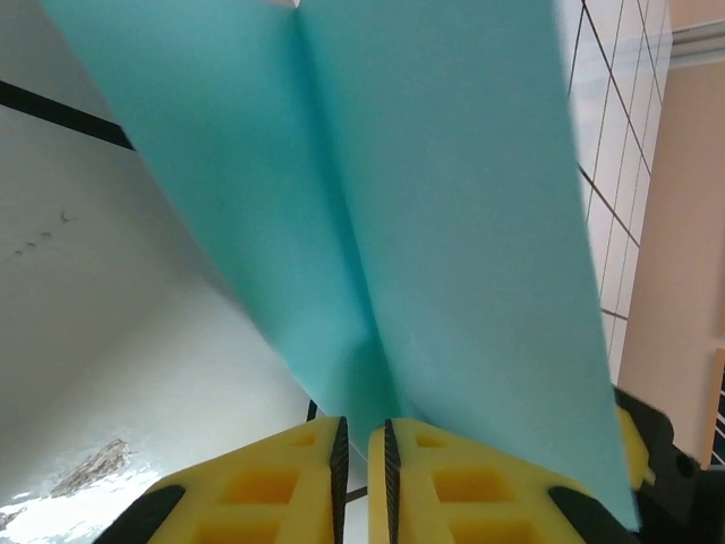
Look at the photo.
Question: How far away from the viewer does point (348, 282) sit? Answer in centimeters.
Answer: 14 cm

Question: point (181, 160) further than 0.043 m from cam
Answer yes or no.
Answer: yes

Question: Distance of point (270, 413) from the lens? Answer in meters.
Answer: 0.13 m

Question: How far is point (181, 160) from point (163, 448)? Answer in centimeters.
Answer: 7 cm

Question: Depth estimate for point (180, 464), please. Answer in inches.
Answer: 4 in

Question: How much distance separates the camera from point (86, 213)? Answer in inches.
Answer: 3 in

